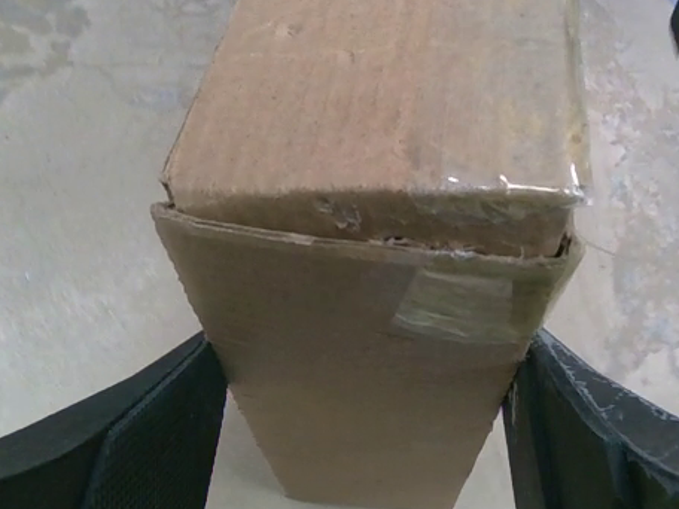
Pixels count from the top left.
From where this photo was taken, how far away is the spot at pixel 90,433?
(A) 33 centimetres
(B) 64 centimetres
(C) 17 centimetres
(D) 9 centimetres
(D)
I need the depth offset of the spot at pixel 27,246 relative to the spot at pixel 530,0, please.
(A) 55 centimetres
(B) 103 centimetres
(C) 16 centimetres
(D) 30 centimetres
(C)
I need to know which of the spot at pixel 633,189 and the spot at pixel 454,112 is farther from the camera.
(A) the spot at pixel 633,189
(B) the spot at pixel 454,112
(A)
Given 10 centimetres, is the spot at pixel 344,450 nearer the camera than that?
(A) Yes
(B) No
(B)
